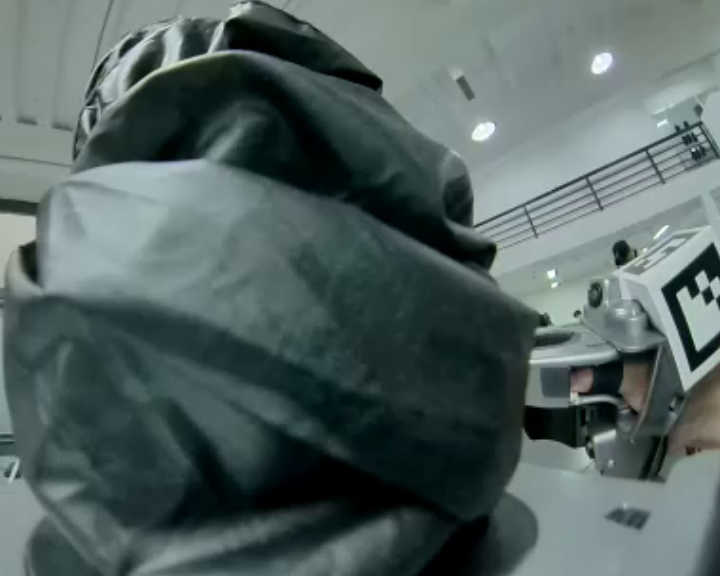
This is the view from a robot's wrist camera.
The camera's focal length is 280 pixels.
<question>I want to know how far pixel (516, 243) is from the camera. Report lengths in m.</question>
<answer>From where the picture was taken, pixel (516, 243) is about 5.89 m away.</answer>
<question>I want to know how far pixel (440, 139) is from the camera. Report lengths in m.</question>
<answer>From where the picture was taken, pixel (440, 139) is about 5.12 m away.</answer>
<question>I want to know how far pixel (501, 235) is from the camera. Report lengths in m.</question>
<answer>From where the picture was taken, pixel (501, 235) is about 6.03 m away.</answer>
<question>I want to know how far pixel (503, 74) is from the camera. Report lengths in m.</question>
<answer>From where the picture was taken, pixel (503, 74) is about 3.72 m away.</answer>
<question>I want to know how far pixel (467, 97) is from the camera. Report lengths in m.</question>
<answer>From where the picture was taken, pixel (467, 97) is about 4.16 m away.</answer>
